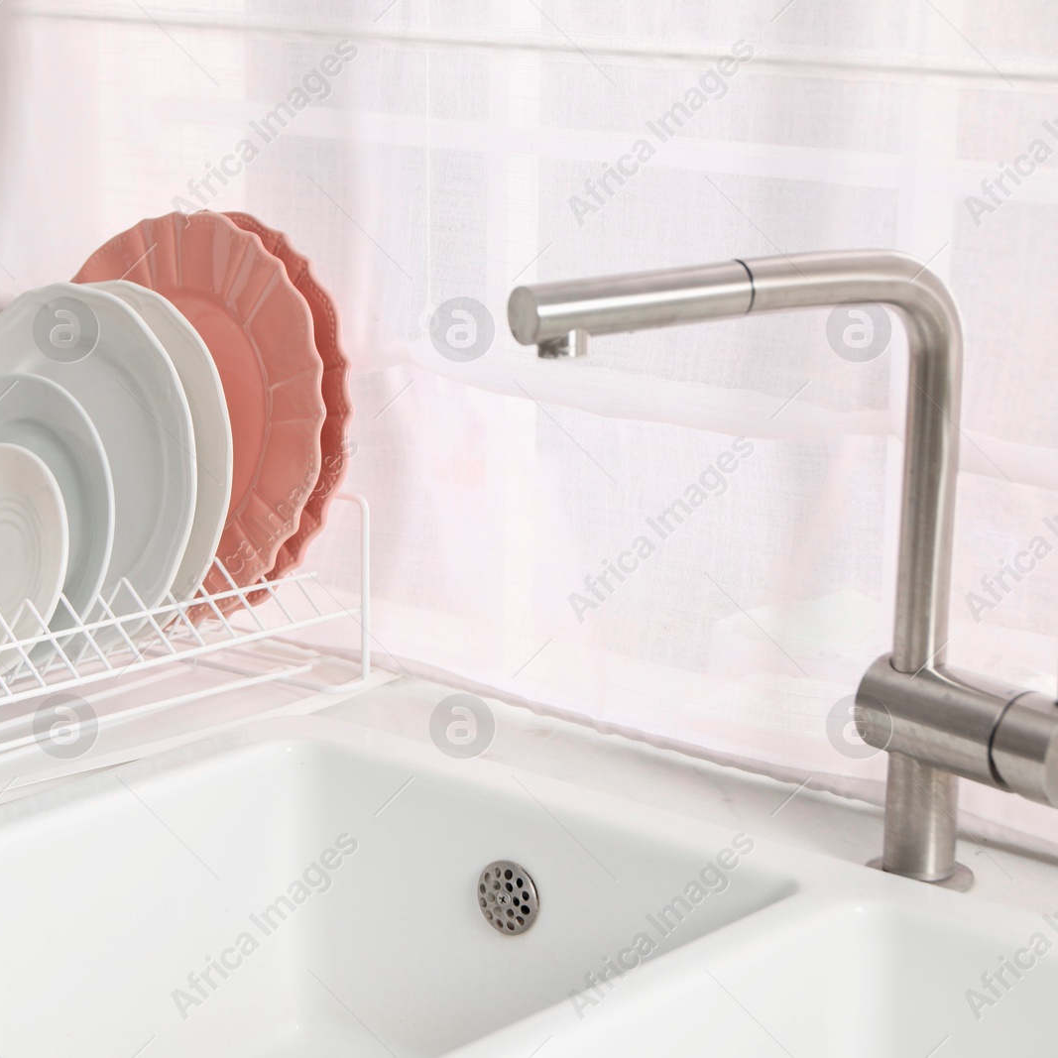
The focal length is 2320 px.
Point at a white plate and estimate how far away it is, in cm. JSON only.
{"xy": [119, 415], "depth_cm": 145.8}
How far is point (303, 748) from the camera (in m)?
1.354
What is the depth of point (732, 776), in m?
1.330
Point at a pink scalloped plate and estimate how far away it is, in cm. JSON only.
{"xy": [245, 362], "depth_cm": 145.7}
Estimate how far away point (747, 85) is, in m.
1.276
